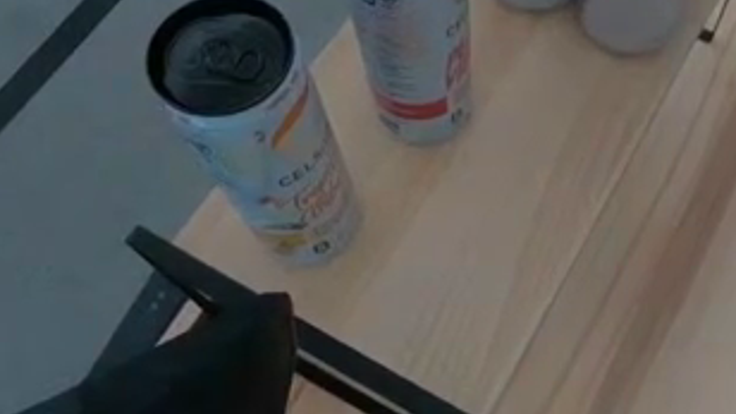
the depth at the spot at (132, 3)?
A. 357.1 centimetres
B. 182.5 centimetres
B

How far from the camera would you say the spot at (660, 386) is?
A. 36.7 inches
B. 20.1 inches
B

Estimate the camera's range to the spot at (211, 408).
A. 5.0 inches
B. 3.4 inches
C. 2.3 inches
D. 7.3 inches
B

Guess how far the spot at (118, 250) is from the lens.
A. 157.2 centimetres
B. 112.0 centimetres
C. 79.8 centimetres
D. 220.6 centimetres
A

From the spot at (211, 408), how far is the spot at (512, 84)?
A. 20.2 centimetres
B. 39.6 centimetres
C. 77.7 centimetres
B

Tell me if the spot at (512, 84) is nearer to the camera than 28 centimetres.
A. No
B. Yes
A

